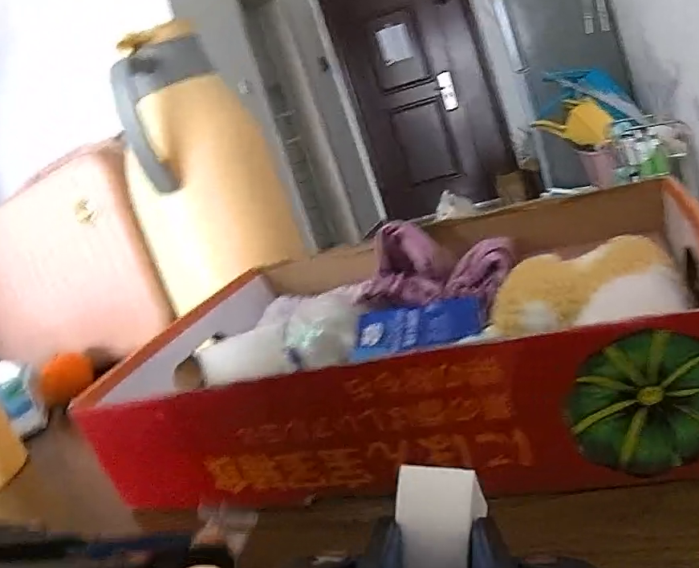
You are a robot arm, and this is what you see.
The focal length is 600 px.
Operator: Which is nearer to the camera, would you say: the surface at (326, 219) or the surface at (683, 176)?
Robot: the surface at (683, 176)
Operator: Not the pixel distance, the real one: how far is the surface at (326, 219) from the surface at (683, 176)? Answer in m.
Robot: 2.79 m
Operator: Which is further into the scene, the surface at (584, 408) or the surface at (575, 115)?
Robot: the surface at (575, 115)
Operator: How far away from the viewer does the surface at (298, 2) sit? Answer in m.
Robot: 4.41 m
Operator: Are the camera and the surface at (381, 13) separated by more than 8 m?
Robot: no
Operator: Say the depth of the surface at (310, 309). Answer in m.
Robot: 0.37 m
Operator: Measure how far the surface at (310, 309) and the surface at (575, 115) are from each other. Answer in m.
Robot: 2.49 m
